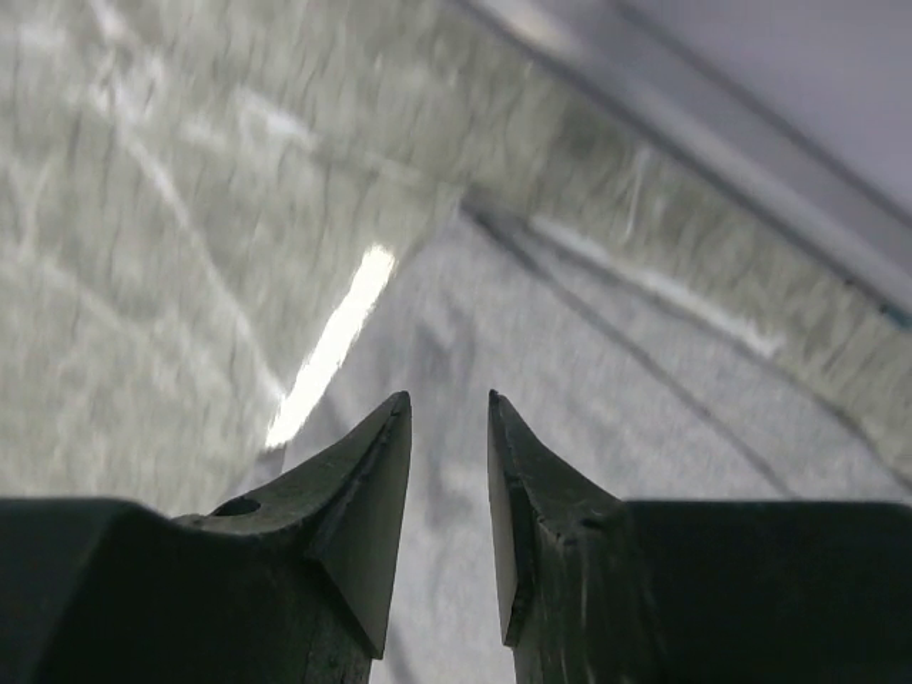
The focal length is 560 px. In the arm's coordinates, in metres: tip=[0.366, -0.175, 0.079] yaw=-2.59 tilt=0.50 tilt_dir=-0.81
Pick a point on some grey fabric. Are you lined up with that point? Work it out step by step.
Grey fabric: pixel (653, 402)
Spot straight below the gripper: (475, 321)
Error right in the image ≈ 0.069 m
Error up in the image ≈ -0.032 m
Image right, in the arm's axes = (cos(yaw), sin(yaw)) = (cos(-2.59), sin(-2.59)) = (-0.852, -0.524)
Image up, in the arm's axes = (-sin(yaw), cos(yaw)) = (0.524, -0.852)
Move = error right × image right + error up × image up = 0.069 × (-0.852, -0.524) + (-0.032) × (0.524, -0.852) = (-0.076, -0.009) m
Target = tip + move = (0.366, -0.175) + (-0.076, -0.009) = (0.290, -0.184) m
Length of the move = √((-0.076)² + (-0.009)²) = 0.077 m
Lined up (within 0.02 m)? 0.077 ≥ 0.02, so no
